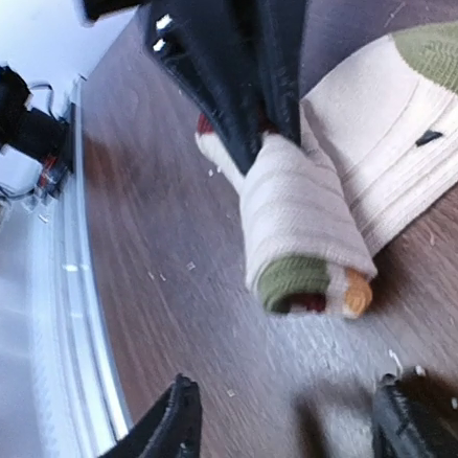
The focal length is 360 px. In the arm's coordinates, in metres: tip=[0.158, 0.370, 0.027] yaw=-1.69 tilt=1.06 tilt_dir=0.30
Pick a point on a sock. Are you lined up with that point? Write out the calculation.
Sock: at (415, 107)
Spot straight below the gripper: (321, 392)
Error right in the image ≈ 0.051 m
Error up in the image ≈ 0.085 m
Image right, in the arm's axes = (cos(yaw), sin(yaw)) = (cos(-1.69), sin(-1.69)) = (-0.119, -0.993)
Image up, in the arm's axes = (-sin(yaw), cos(yaw)) = (0.993, -0.119)
Move = error right × image right + error up × image up = 0.051 × (-0.119, -0.993) + 0.085 × (0.993, -0.119) = (0.078, -0.061) m
Goal = tip + move = (0.158, 0.370) + (0.078, -0.061) = (0.236, 0.309) m
Length of the move = √(0.078² + (-0.061)²) = 0.099 m
Lined up (within 0.02 m)? 0.099 ≥ 0.02, so no
